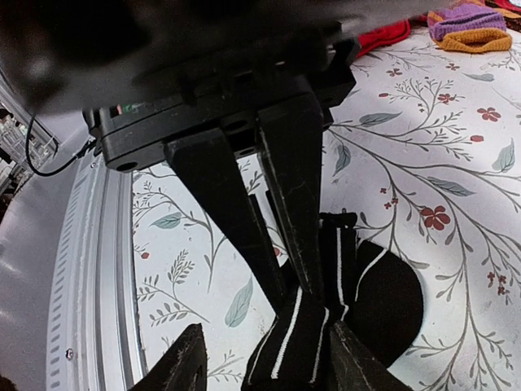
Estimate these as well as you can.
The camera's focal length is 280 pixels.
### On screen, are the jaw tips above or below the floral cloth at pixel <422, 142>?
below

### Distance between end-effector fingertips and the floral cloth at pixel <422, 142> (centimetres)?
14.3

